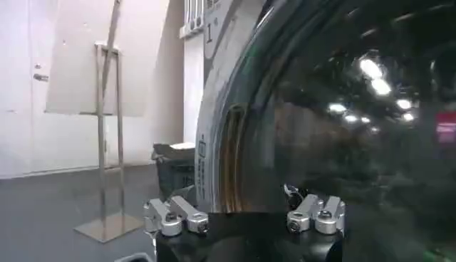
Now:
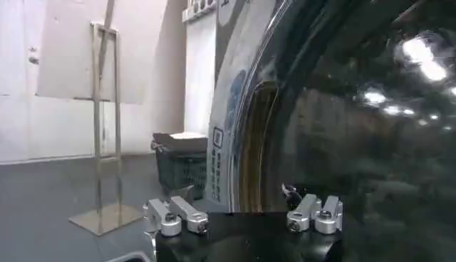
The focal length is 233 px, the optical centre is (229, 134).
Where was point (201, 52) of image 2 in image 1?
[198, 66]
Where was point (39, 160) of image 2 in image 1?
[42, 173]
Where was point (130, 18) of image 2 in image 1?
[131, 38]
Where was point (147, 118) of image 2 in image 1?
[148, 130]
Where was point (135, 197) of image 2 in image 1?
[137, 206]
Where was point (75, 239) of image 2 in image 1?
[80, 246]
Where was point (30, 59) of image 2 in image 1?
[35, 76]
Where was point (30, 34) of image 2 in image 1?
[35, 53]
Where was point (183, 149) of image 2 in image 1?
[183, 158]
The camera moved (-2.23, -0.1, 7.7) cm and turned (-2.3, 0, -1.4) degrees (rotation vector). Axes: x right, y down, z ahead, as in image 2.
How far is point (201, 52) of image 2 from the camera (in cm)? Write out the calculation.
Match in image 1: (198, 66)
Lens distortion: small
Without the rotation = (198, 66) rotated by (2.3, 0, 1.4) degrees = (199, 55)
Disparity in y = 55 - 52 = 3 px, too small to triangulate
Depth by eye ≈ 167.4 cm
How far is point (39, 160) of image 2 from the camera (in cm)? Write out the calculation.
Match in image 1: (42, 173)
Lens distortion: small
Without the rotation = (42, 173) rotated by (2.3, 0, 1.4) degrees = (42, 159)
Disparity in x = 42 - 39 = 3 px, too small to triangulate
Depth by eye ≈ 242.6 cm
